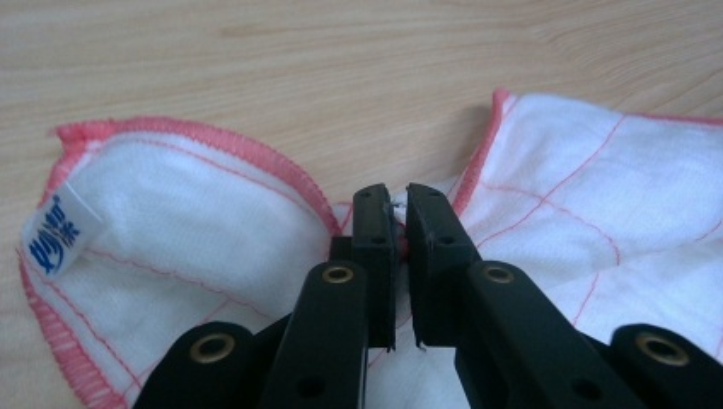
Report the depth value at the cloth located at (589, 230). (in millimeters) 144 mm
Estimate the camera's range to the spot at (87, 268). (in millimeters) 93 mm
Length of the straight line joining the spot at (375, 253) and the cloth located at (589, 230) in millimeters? 108 mm
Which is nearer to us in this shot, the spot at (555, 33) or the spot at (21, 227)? the spot at (21, 227)
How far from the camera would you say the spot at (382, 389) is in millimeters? 94 mm
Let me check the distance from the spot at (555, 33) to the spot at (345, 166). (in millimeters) 163 mm
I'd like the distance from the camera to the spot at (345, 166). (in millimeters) 145 mm
